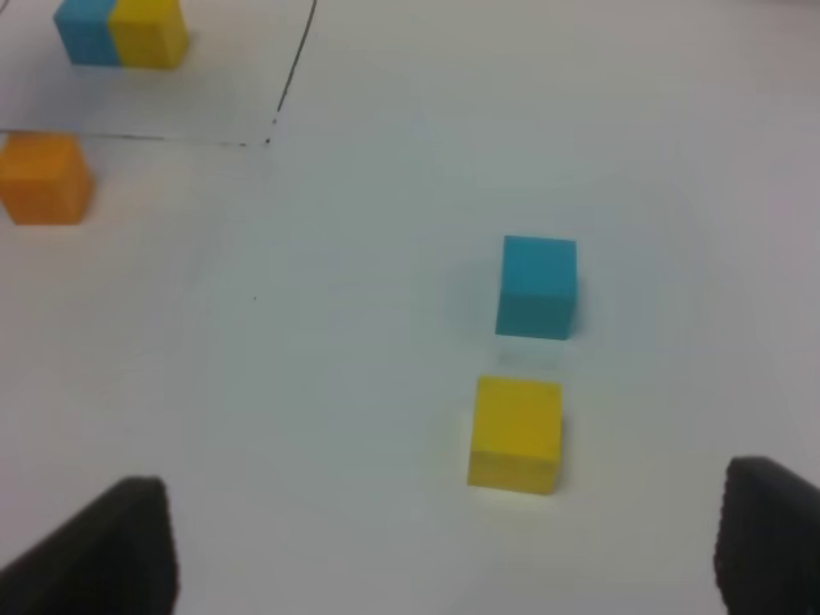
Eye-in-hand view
fingertips → the yellow cube at pixel x=516, y=423 = 24.1 centimetres
gripper tip distance to the orange cube at pixel x=46, y=185 = 41.4 centimetres
